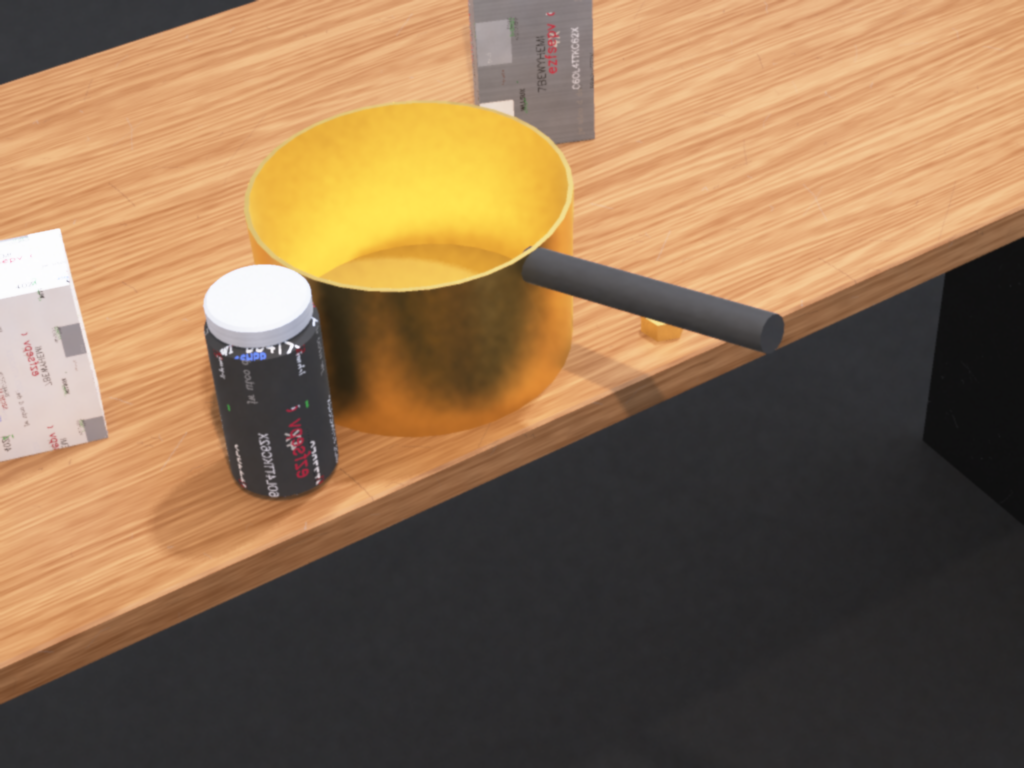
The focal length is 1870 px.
Pixel (161, 180) lies at roughly 1.36 metres from the camera.
Measured from the camera, the jar at pixel (270, 380) is 1.04 metres away.
Depth comparison of pixel (541, 591) and the pot at pixel (440, 227): the farther is pixel (541, 591).
